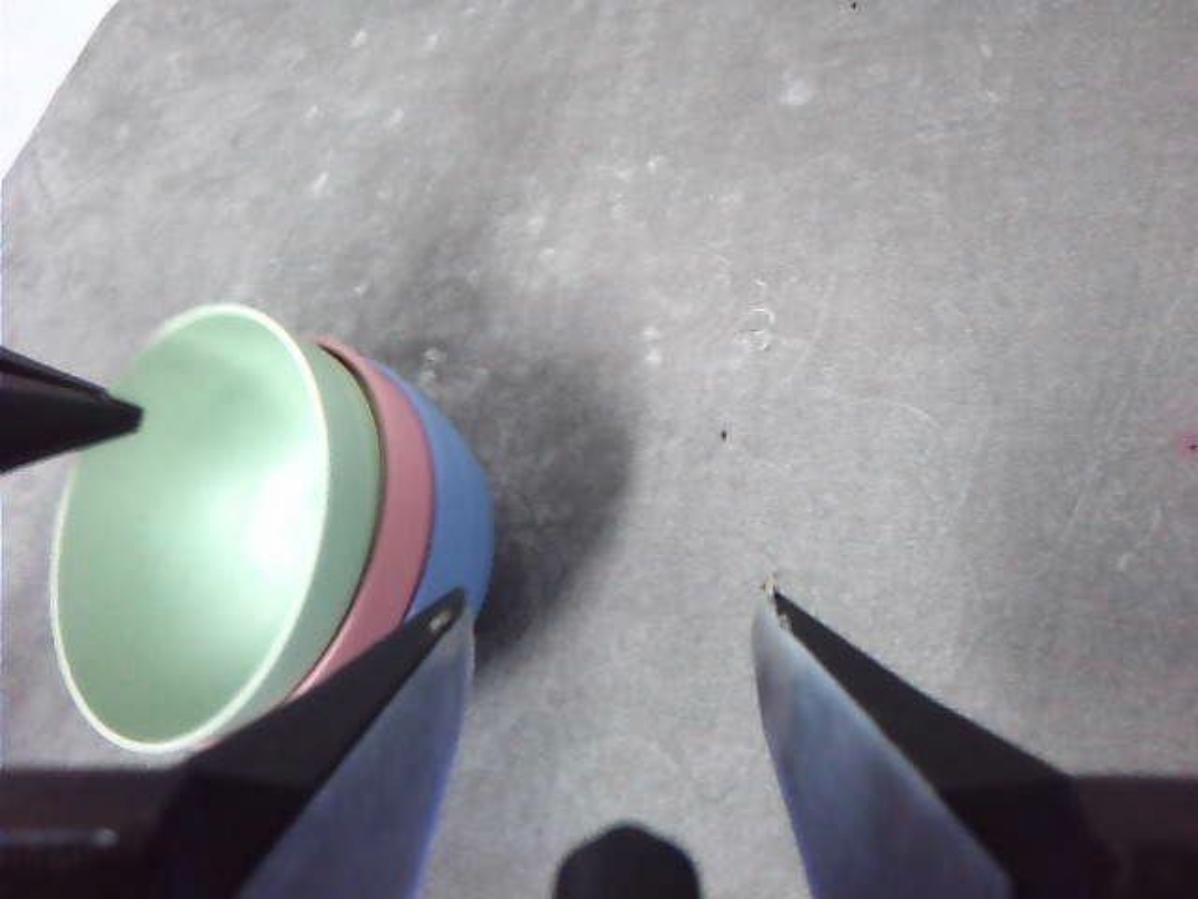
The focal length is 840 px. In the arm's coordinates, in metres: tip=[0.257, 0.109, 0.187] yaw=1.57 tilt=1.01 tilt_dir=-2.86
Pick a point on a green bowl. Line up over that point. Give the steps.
Green bowl: pixel (214, 538)
Where the gripper would land: (825, 807)
Error right in the picture ~ -0.210 m
Error up in the picture ~ 0.097 m
Picture right, in the arm's axes = (cos(yaw), sin(yaw)) = (cos(1.57), sin(1.57)) = (0.001, 1.000)
Picture up, in the arm's axes = (-sin(yaw), cos(yaw)) = (-1.000, 0.001)
Move = error right * picture right + error up * picture up = -0.210 * (0.001, 1.000) + 0.097 * (-1.000, 0.001) = (-0.097, -0.210) m
Goal = tip + move = (0.257, 0.109) + (-0.097, -0.210) = (0.160, -0.101) m
Length of the move = sqrt((-0.097)**2 + (-0.210)**2) = 0.231 m
Lined up before the move (within 0.02 m)? 0.231 >= 0.02, so no
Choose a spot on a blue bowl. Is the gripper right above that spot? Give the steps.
Blue bowl: pixel (463, 523)
Where the gripper would land: (825, 807)
Error right in the picture ~ -0.094 m
Error up in the picture ~ 0.079 m
Picture right, in the arm's axes = (cos(yaw), sin(yaw)) = (cos(1.57), sin(1.57)) = (0.001, 1.000)
Picture up, in the arm's axes = (-sin(yaw), cos(yaw)) = (-1.000, 0.001)
Move = error right * picture right + error up * picture up = -0.094 * (0.001, 1.000) + 0.079 * (-1.000, 0.001) = (-0.079, -0.094) m
Goal = tip + move = (0.257, 0.109) + (-0.079, -0.094) = (0.178, 0.015) m
Length of the move = sqrt((-0.079)**2 + (-0.094)**2) = 0.123 m
Lined up (within 0.02 m)? 0.123 >= 0.02, so no
